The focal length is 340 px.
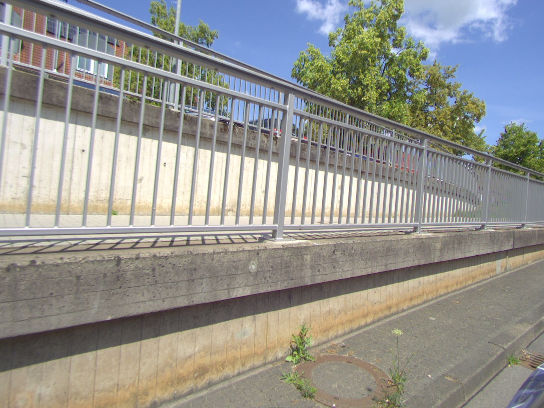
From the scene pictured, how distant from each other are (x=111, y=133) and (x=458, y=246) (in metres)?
5.38

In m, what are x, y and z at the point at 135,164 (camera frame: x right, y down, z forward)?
(-2.25, -0.62, 5.57)

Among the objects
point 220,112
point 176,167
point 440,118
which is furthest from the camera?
point 440,118

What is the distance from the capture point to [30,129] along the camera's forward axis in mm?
4663

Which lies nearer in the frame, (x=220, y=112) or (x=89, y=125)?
(x=220, y=112)

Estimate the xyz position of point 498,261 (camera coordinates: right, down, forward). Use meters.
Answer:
(4.13, 1.01, 6.11)

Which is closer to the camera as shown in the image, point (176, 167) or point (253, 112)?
point (253, 112)

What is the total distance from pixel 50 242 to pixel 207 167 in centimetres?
436

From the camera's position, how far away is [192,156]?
619 centimetres

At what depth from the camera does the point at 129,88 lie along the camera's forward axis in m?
2.06

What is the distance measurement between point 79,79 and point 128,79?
274mm

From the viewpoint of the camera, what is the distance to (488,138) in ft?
76.2

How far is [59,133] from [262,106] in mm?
3588

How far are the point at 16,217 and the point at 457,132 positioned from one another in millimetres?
22983

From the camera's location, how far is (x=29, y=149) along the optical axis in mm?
4588

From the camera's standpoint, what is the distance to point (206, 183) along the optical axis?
6357 millimetres

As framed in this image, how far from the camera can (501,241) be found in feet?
19.4

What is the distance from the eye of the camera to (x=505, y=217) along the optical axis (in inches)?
260

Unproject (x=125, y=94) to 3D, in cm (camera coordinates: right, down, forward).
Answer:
(-91, -66, 211)

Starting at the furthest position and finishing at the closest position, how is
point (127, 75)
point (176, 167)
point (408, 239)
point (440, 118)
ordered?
point (440, 118) → point (176, 167) → point (408, 239) → point (127, 75)

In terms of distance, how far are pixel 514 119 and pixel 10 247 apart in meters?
39.9

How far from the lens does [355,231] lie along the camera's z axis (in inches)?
159

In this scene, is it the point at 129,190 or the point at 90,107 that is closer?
the point at 90,107
